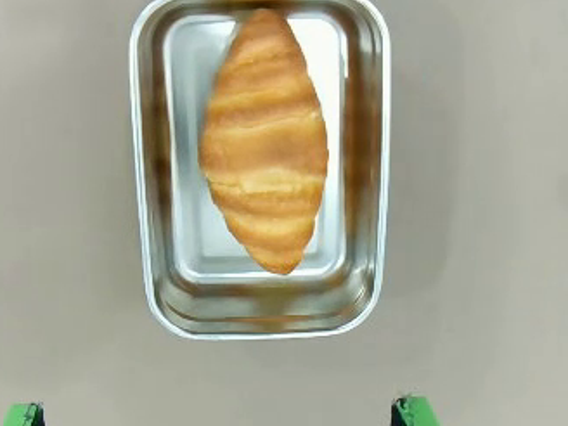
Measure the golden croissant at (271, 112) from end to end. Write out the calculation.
Real span ≈ 12.4 cm
Endpoints: (246, 249), (288, 25)
Span in the image = √((288 − 246)² + (249 − 25)²) = 228 px
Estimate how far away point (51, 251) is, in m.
0.388
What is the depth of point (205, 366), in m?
0.412
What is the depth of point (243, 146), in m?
0.315
